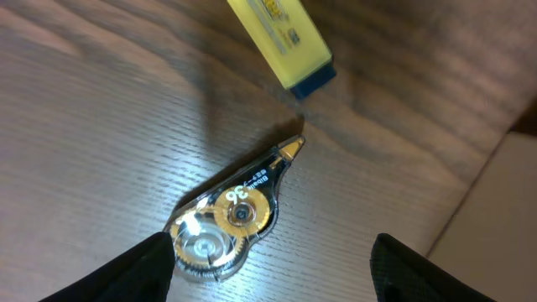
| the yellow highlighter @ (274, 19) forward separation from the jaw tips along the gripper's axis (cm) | 5.7 |
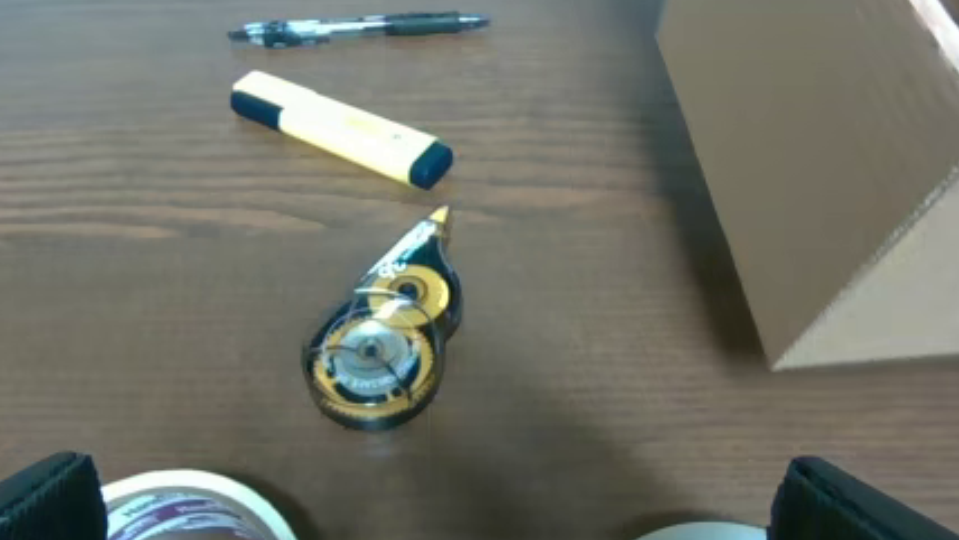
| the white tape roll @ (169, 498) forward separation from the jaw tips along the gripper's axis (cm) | 8.3 |
